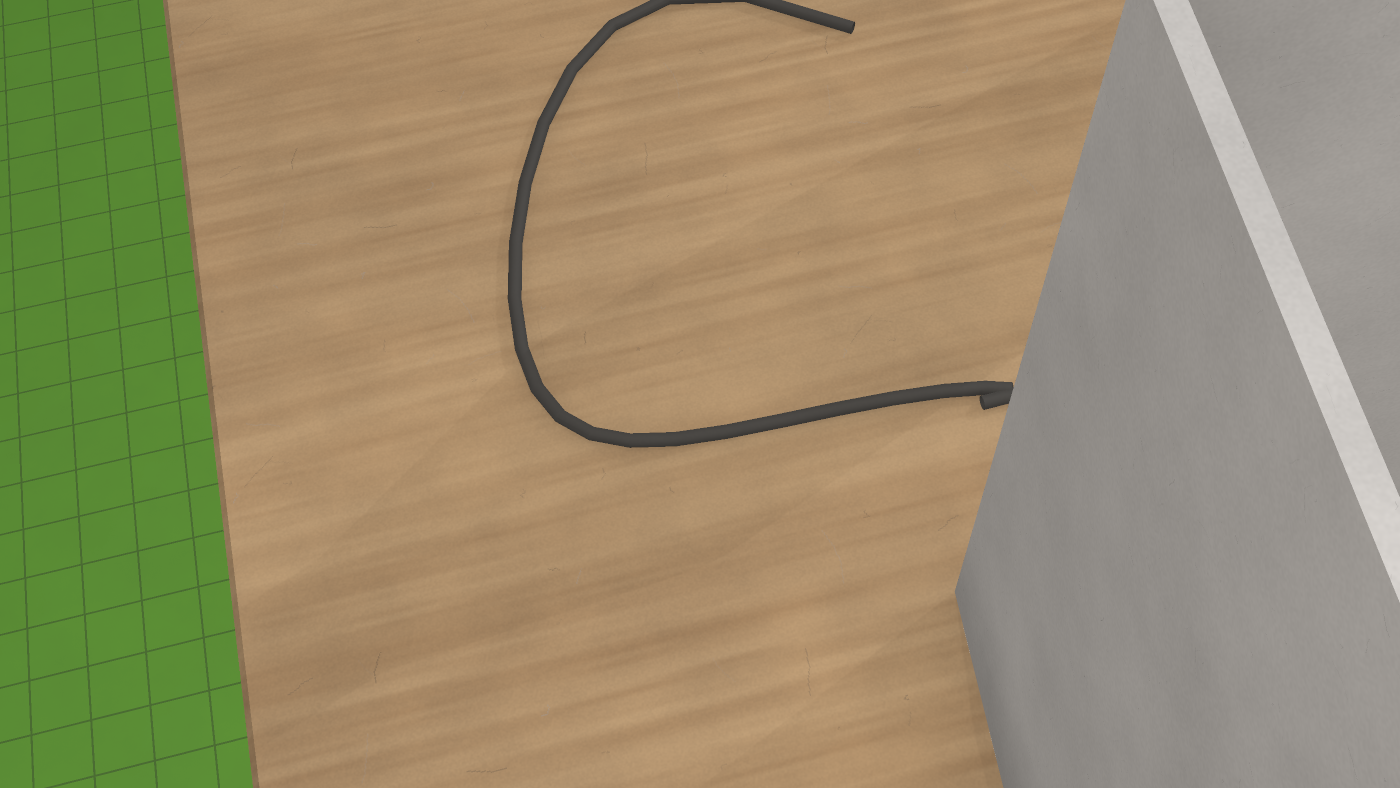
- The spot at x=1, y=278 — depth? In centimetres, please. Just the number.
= 130.6
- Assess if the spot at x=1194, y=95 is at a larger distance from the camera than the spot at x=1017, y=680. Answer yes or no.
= no
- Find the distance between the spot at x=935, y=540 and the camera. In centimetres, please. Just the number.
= 41.5
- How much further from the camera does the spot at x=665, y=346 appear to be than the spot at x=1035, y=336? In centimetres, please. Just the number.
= 15.2
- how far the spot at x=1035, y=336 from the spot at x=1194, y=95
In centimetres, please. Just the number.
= 9.6
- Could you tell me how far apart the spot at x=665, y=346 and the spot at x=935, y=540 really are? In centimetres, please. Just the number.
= 9.7
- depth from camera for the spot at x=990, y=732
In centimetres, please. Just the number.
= 38.6
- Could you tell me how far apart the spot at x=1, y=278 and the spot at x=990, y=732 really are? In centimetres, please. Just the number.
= 114.8
